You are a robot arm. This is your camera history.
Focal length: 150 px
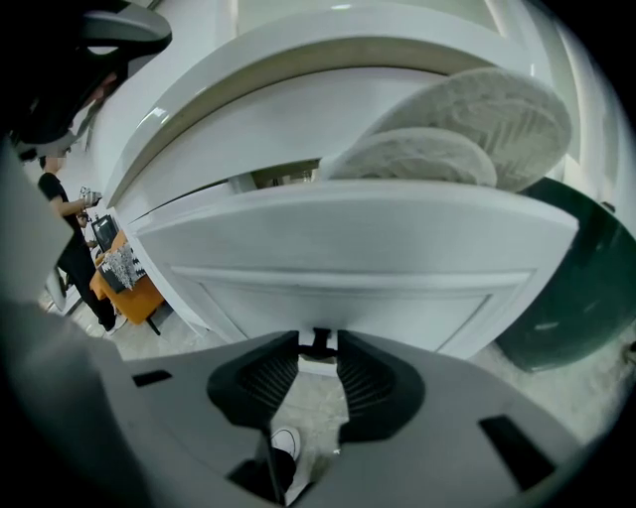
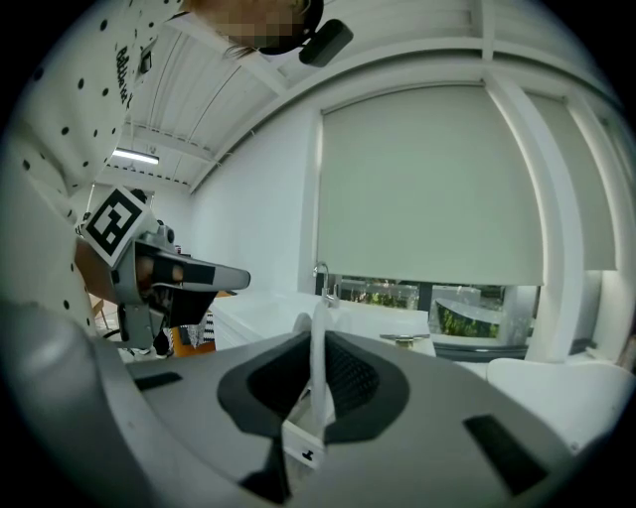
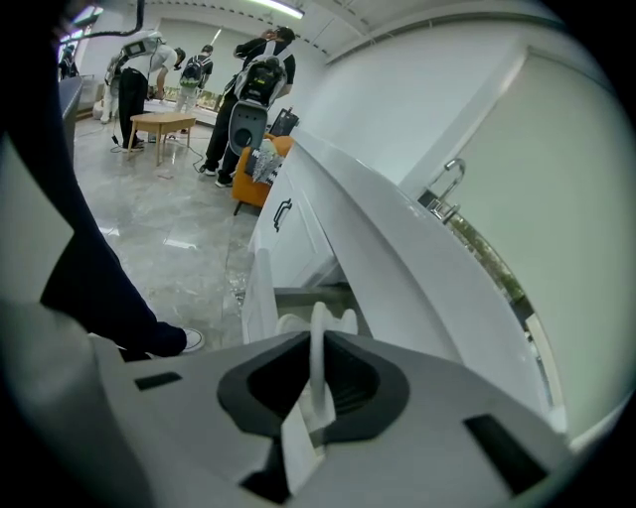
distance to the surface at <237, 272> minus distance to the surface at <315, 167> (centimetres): 44.6
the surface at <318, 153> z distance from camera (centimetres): 29.1
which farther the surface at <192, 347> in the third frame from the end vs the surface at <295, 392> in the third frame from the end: surface at <192, 347> in the third frame from the end
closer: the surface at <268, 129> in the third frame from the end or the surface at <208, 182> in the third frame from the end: surface at <268, 129> in the third frame from the end
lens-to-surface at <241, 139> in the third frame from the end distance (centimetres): 13.2
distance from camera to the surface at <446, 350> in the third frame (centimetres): 10.0
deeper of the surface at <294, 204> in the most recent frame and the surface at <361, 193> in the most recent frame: surface at <294, 204> in the most recent frame
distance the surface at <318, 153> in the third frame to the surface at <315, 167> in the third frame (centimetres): 7.3
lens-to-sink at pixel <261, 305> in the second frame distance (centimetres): 78.9
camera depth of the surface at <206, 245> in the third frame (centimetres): 80.3
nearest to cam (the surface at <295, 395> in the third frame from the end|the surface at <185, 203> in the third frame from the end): surface at <185, 203> in the third frame from the end
